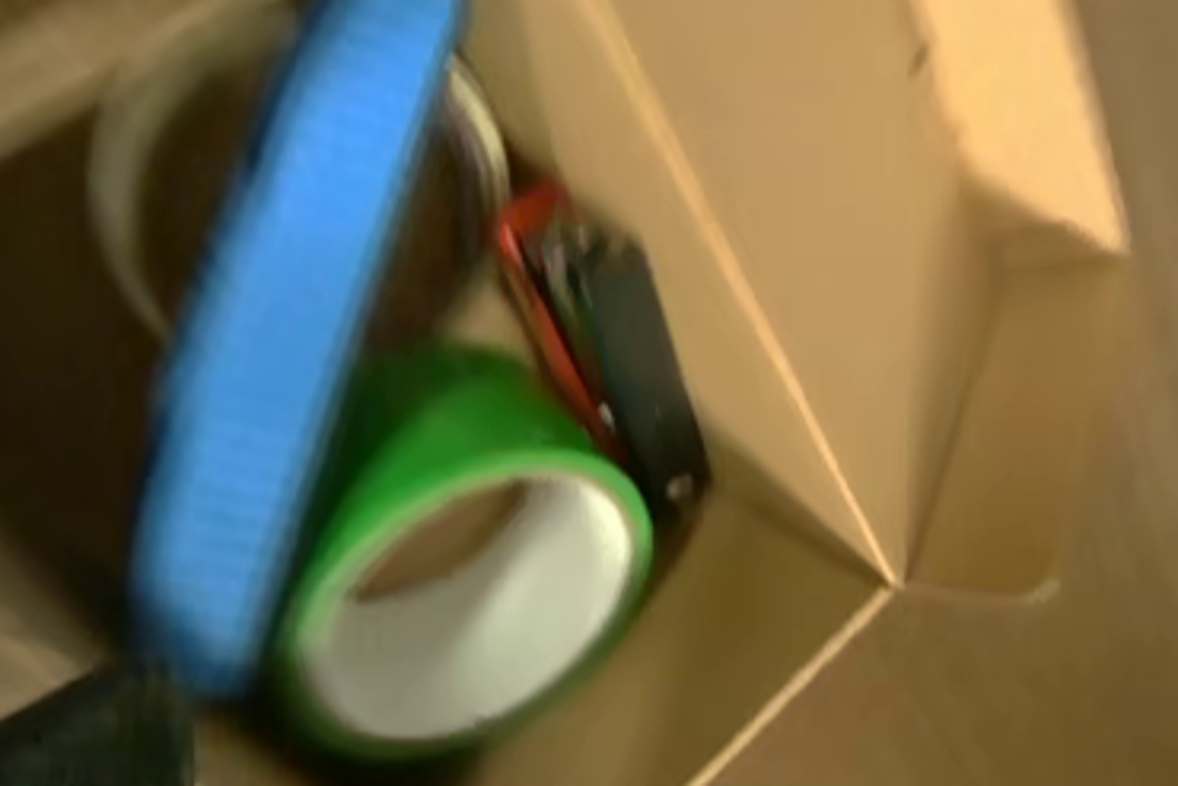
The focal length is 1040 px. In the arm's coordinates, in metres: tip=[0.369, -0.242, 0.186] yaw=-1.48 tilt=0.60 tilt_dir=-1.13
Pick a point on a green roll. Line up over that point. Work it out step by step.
Green roll: at (472, 577)
Where the gripper would land: (278, 299)
Offset right in the image ≈ 0.042 m
Offset up in the image ≈ -0.081 m
Image right, in the arm's axes = (cos(yaw), sin(yaw)) = (cos(-1.48), sin(-1.48)) = (0.091, -0.996)
Image up, in the arm's axes = (-sin(yaw), cos(yaw)) = (0.996, 0.091)
Move = offset right * image right + offset up * image up = 0.042 * (0.091, -0.996) + (-0.081) * (0.996, 0.091) = (-0.077, -0.049) m
Target = tip + move = (0.369, -0.242) + (-0.077, -0.049) = (0.292, -0.291) m
Length of the move = sqrt((-0.077)^2 + (-0.049)^2) = 0.091 m
Lined up before moving (within 0.02 m)? 0.091 >= 0.02, so no
